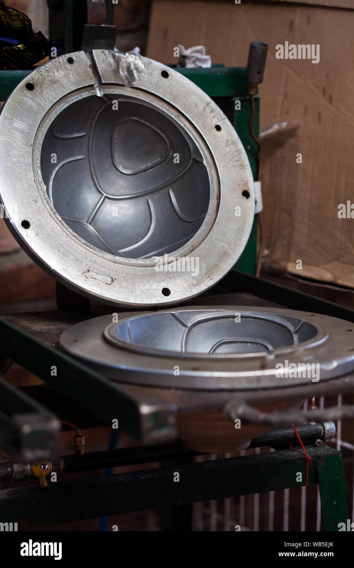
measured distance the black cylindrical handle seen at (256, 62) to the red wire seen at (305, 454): 0.56 m.
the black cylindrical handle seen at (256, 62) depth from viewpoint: 1.51 m.
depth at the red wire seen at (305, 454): 1.38 m.
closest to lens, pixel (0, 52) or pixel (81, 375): Pixel (81, 375).
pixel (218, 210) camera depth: 1.42 m.
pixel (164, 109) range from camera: 1.44 m.
